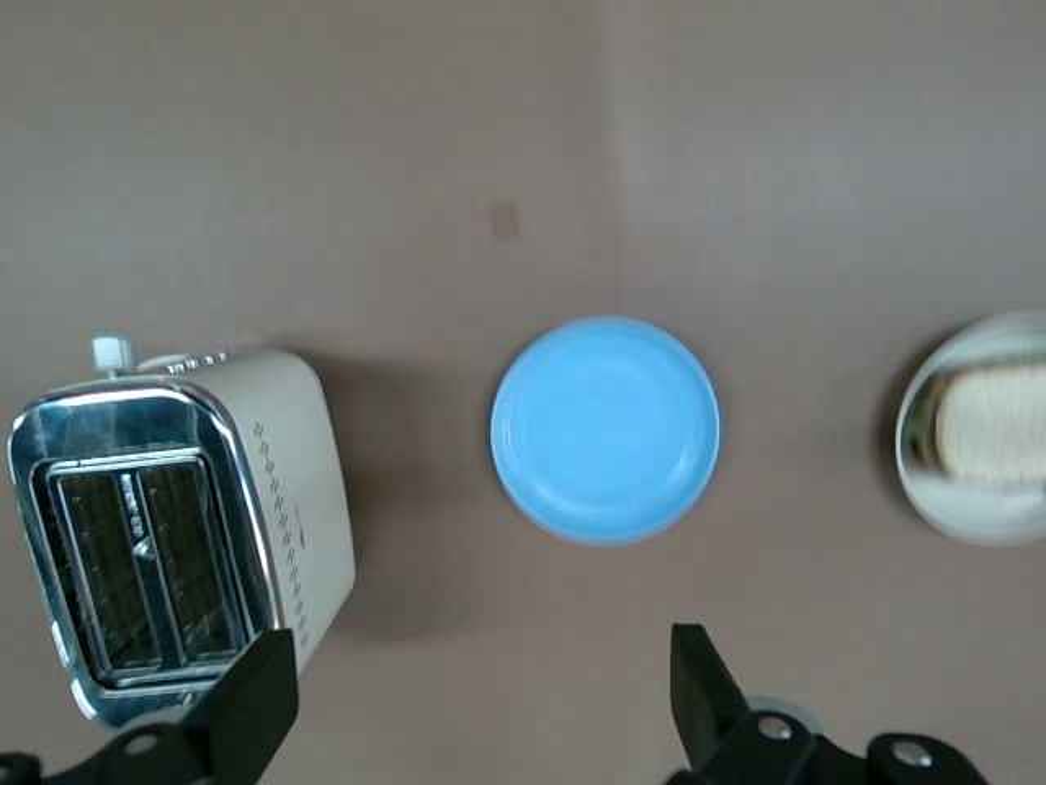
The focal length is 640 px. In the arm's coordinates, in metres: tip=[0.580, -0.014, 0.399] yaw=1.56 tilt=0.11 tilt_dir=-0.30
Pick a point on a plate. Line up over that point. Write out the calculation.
Plate: at (605, 417)
Where the gripper would land: (529, 385)
Gap right in the image ≈ 0.066 m
Gap up in the image ≈ -0.031 m
Image right, in the arm's axes = (cos(yaw), sin(yaw)) = (cos(1.56), sin(1.56)) = (0.011, 1.000)
Image up, in the arm's axes = (-sin(yaw), cos(yaw)) = (-1.000, 0.011)
Move = gap right × image right + gap up × image up = 0.066 × (0.011, 1.000) + (-0.031) × (-1.000, 0.011) = (0.032, 0.066) m
New position = tip + move = (0.580, -0.014) + (0.032, 0.066) = (0.612, 0.052) m
Length of the move = √(0.032² + 0.066²) = 0.073 m
Lined up already (within 0.02 m)? 0.073 ≥ 0.02, so no
